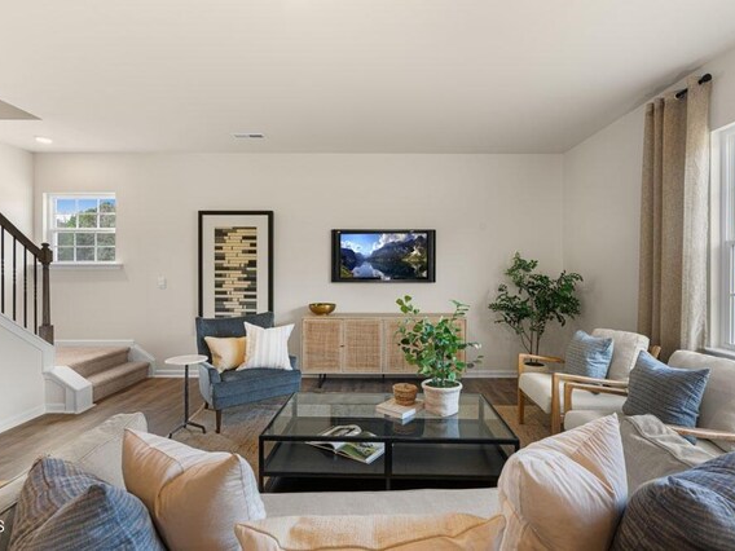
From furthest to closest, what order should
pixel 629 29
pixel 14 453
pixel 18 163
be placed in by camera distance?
1. pixel 18 163
2. pixel 14 453
3. pixel 629 29

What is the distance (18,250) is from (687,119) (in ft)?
21.8

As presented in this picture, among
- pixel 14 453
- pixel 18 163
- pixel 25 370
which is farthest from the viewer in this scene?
pixel 18 163

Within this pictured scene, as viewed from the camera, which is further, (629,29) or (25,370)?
(25,370)

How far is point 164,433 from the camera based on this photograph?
3185mm

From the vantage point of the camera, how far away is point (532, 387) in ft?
10.2

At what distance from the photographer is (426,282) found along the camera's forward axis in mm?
4852

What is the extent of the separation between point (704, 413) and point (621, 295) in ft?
5.68

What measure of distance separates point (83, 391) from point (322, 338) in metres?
2.27

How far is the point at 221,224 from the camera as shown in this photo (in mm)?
4870

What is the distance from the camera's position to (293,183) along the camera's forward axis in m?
4.87

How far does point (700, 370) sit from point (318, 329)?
3.36m

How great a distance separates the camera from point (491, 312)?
191 inches

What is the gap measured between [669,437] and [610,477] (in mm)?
509

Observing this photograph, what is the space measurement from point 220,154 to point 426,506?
15.2 feet

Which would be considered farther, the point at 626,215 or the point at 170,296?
the point at 170,296

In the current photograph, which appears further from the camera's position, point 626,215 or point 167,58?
point 626,215

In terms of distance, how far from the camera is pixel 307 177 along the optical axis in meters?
4.88

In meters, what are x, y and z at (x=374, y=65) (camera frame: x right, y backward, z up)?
(0.05, -2.73, 1.44)

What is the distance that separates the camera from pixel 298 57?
2.65 metres

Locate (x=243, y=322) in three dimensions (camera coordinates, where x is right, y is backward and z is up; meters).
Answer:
(-1.20, -3.90, -0.46)

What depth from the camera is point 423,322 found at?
97.3 inches

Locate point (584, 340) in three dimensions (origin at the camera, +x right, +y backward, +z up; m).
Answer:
(1.68, -3.06, -0.51)
